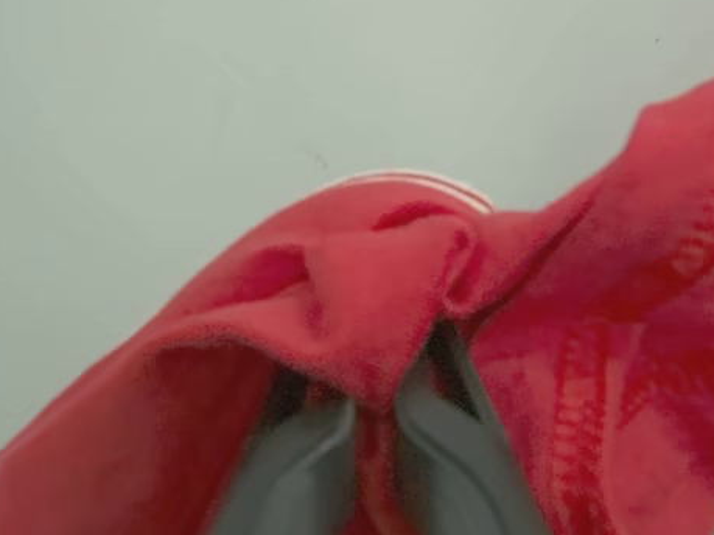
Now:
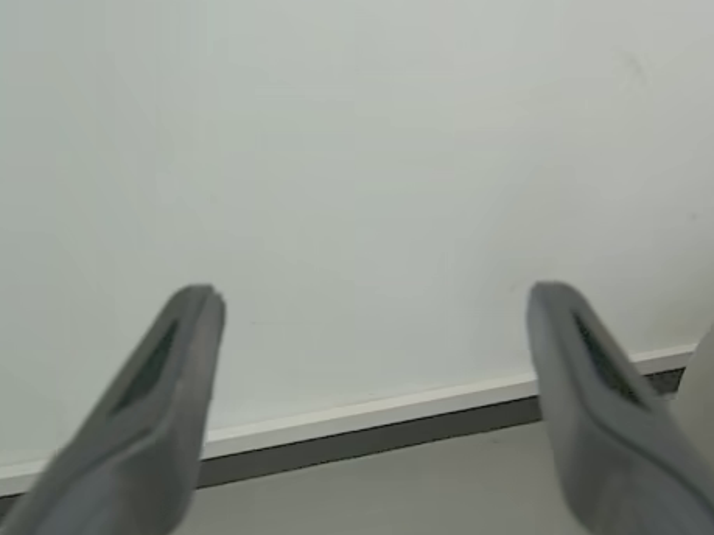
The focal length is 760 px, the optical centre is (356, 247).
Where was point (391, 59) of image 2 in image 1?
[71, 200]
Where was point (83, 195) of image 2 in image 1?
out of view
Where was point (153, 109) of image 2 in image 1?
out of view
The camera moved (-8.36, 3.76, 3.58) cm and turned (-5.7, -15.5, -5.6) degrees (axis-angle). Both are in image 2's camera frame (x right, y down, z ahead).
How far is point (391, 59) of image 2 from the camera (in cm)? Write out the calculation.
Match in image 1: (71, 200)
Lens distortion: small
Corrected for the turn = (71, 200) rotated by (5.7, 15.5, 5.6) degrees = (296, 112)
Parallax in x = 296 - 391 = -95 px
Pixels from centre = 296 - 356 = -60 px
Depth = (focal length * move right - pixels from centre * move ahead) / parallax = (760 * (-8.36) - (-60) * 3.58) / (-95) = (-6353.6 - (-214.8)) / (-95) = -6138.8 / (-95) = 64.6 cm
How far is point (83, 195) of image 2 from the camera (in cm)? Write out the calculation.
Match in image 1: out of view, so can't triangulate
Depth by eye ≈ 60.5 cm
